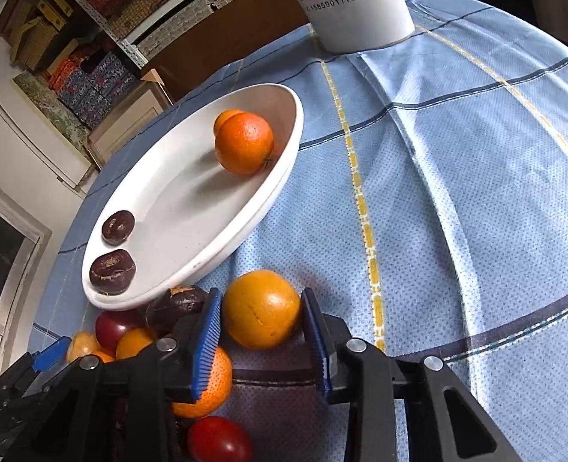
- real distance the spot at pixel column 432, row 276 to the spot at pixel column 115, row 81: 153.5 cm
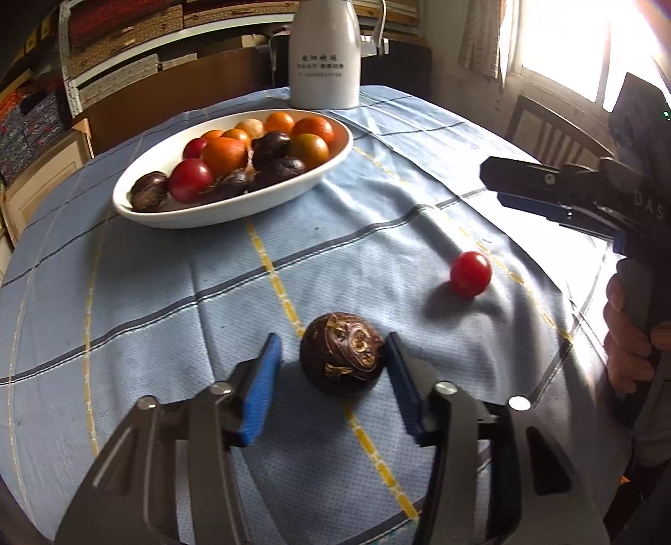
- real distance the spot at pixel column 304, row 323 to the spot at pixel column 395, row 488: 10.0 cm
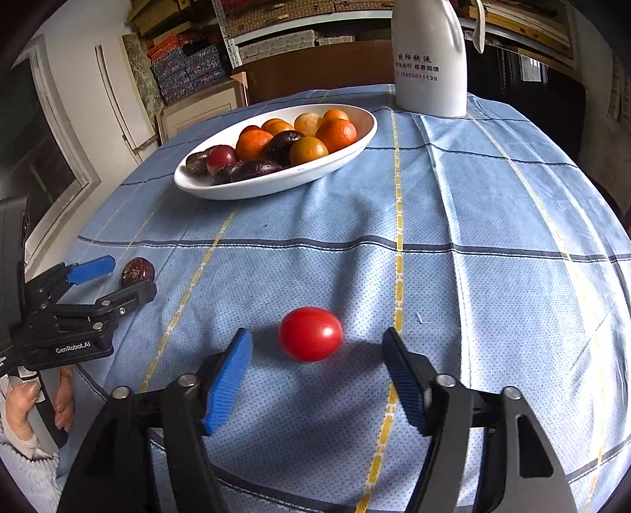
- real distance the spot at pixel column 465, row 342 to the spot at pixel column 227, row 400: 12.1 cm
